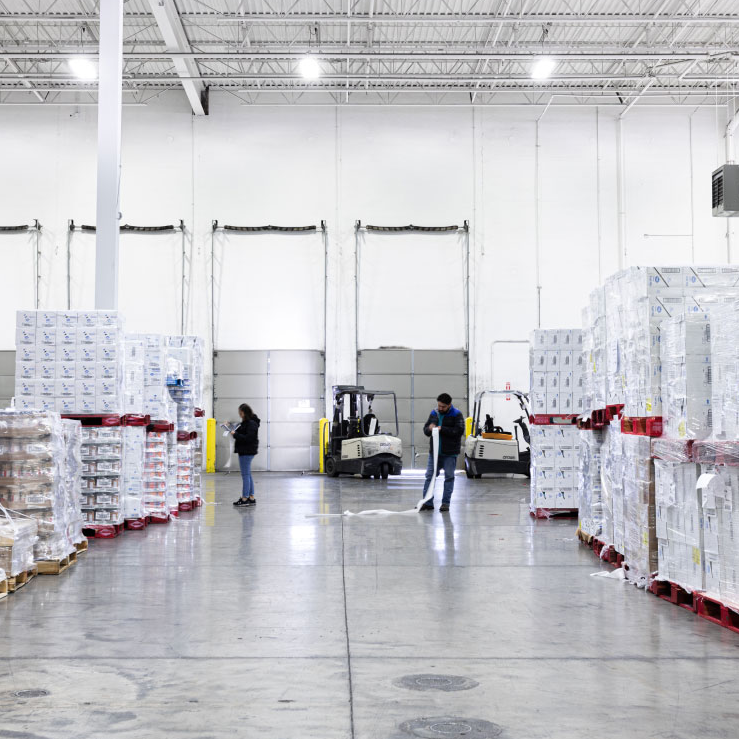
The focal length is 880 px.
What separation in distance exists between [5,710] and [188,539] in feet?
18.1

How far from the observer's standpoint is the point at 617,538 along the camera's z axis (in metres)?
7.27

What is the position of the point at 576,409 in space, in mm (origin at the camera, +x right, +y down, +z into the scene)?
(2554, 494, 10830)

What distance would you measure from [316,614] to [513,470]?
12.5 m

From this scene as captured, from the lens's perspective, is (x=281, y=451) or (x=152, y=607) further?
(x=281, y=451)

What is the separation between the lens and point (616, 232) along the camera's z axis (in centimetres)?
2081

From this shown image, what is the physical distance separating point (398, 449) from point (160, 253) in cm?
756

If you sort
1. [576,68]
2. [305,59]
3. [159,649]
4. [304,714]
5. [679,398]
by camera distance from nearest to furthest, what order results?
1. [304,714]
2. [159,649]
3. [679,398]
4. [305,59]
5. [576,68]

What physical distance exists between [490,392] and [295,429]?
454 centimetres

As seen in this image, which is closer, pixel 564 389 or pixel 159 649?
pixel 159 649

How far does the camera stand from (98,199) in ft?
36.7

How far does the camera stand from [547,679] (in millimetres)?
4268

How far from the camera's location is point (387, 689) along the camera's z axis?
4.11 m

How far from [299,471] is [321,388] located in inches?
77.1

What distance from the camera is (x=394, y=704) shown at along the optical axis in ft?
12.7

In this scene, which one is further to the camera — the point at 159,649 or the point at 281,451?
the point at 281,451

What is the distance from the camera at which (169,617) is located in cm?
563

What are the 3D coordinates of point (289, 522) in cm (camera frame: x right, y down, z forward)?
(-98, 187, 1074)

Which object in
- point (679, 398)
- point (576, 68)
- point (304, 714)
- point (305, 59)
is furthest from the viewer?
point (576, 68)

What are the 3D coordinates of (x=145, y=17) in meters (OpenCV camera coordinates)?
(-4.43, -6.96, 17.33)

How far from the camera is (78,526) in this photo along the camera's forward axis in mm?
8012

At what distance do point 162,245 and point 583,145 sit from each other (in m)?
10.3

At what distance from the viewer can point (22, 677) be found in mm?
4266
